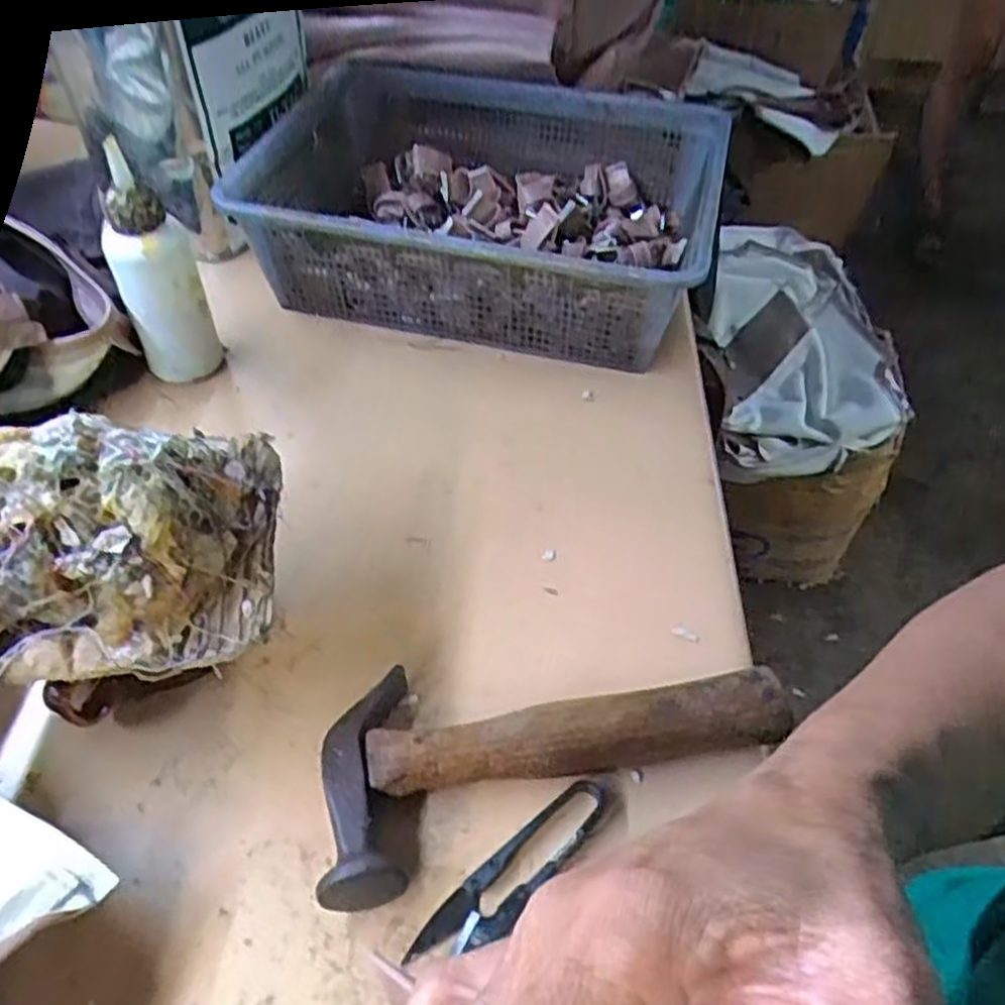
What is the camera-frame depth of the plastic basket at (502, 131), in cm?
57.0
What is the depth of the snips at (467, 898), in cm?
31.9
